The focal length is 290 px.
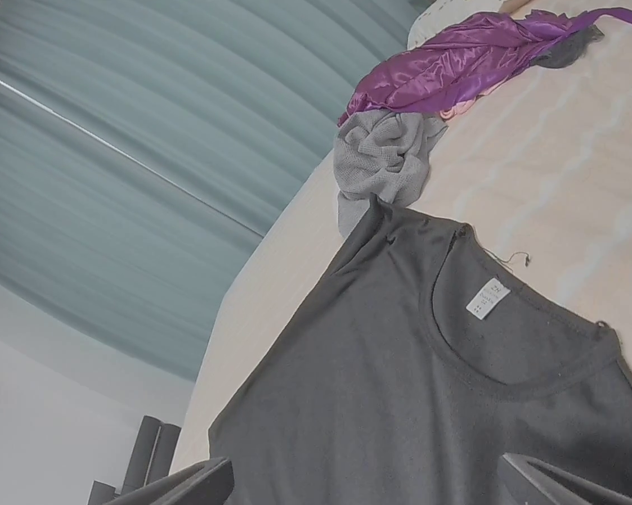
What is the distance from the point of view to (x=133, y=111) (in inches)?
58.06

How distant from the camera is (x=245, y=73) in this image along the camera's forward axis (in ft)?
4.69

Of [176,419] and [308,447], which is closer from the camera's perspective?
[308,447]

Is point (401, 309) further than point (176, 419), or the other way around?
point (176, 419)

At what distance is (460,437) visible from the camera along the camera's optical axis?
0.459ft

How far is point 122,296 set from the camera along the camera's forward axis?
6.851ft

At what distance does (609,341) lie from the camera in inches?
3.87

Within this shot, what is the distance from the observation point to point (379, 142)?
39.6 cm

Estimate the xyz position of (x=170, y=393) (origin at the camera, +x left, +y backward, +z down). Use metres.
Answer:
(1.390, -2.383, 1.232)

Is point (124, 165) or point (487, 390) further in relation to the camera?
point (124, 165)

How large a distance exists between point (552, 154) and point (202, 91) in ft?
5.47

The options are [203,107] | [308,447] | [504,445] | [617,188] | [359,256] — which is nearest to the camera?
[504,445]

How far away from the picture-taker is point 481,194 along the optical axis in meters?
0.26

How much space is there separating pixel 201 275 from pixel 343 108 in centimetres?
138.7

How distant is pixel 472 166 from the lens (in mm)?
304

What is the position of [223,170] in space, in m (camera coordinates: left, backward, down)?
(0.524, -1.669, -0.472)

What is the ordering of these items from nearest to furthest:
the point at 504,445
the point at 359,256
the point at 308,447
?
the point at 504,445
the point at 308,447
the point at 359,256

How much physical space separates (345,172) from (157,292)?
2.10 metres

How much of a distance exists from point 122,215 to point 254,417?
1868 mm

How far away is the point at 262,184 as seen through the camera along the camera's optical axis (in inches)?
67.37

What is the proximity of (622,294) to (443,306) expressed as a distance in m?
0.13

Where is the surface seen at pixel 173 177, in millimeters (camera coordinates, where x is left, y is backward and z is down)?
(837, -1677, -459)

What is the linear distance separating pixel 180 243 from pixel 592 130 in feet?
6.68
